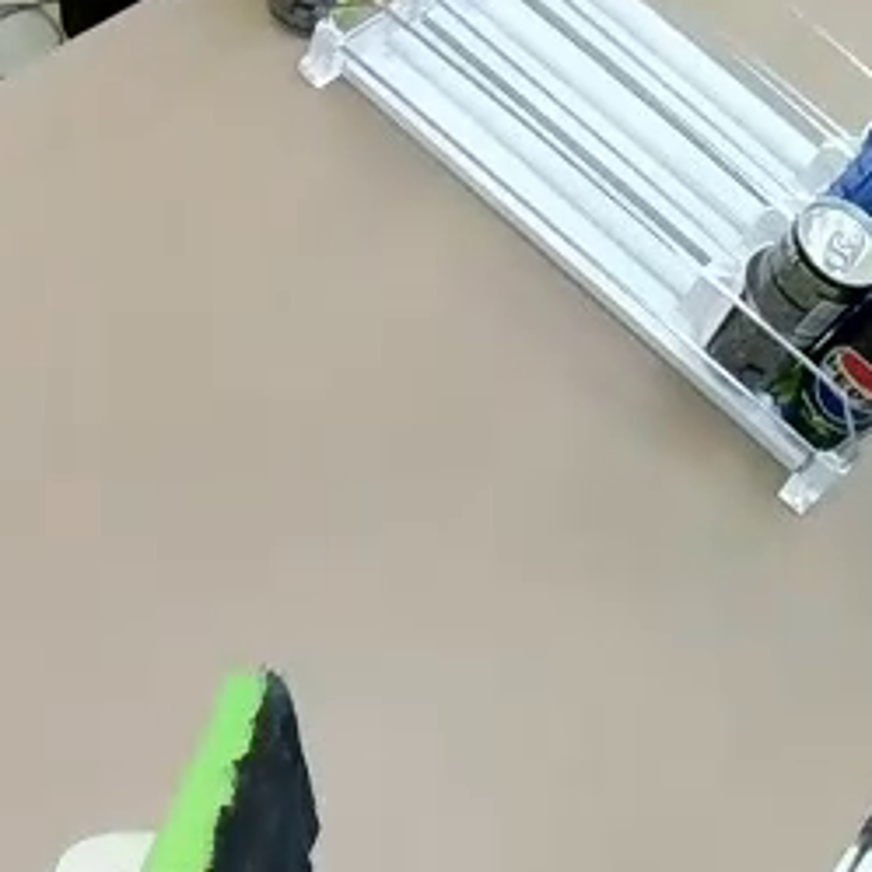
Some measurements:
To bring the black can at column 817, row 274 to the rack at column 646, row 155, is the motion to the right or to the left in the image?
left

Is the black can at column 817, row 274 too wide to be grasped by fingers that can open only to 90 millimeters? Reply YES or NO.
NO

